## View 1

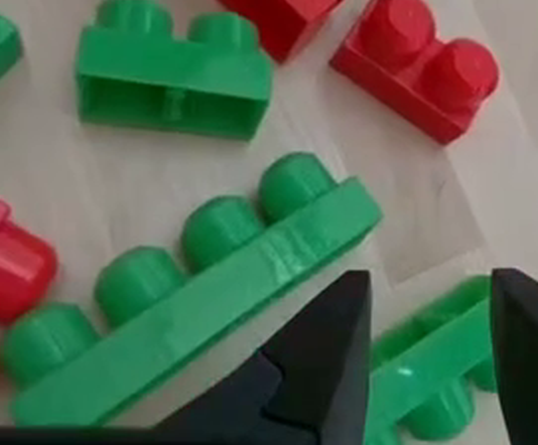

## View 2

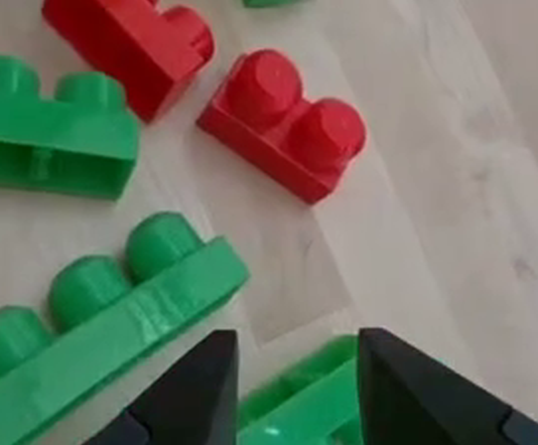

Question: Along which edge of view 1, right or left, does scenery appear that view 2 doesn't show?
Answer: left

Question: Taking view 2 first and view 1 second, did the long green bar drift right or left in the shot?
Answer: right

